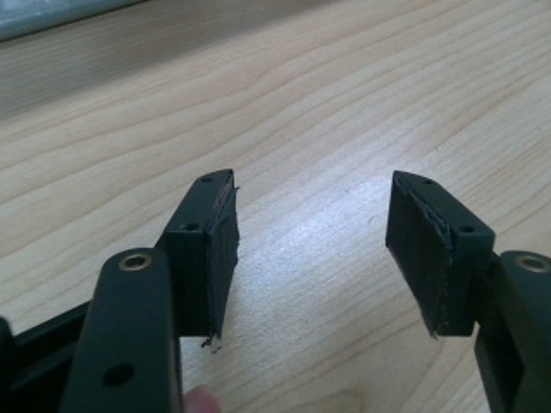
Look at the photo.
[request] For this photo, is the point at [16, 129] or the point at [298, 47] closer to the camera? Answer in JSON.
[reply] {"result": "point at [16, 129]"}
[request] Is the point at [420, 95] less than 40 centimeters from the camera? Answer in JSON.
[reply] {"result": true}
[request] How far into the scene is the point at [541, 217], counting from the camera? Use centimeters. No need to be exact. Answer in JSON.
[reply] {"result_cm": 15}
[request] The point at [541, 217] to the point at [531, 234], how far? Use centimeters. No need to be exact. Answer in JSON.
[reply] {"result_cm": 1}
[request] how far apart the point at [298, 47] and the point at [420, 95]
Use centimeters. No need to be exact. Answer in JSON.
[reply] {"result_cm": 6}
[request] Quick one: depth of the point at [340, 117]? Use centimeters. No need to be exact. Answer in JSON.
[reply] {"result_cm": 16}
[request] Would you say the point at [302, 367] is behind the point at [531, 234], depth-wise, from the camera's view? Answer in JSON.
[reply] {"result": false}
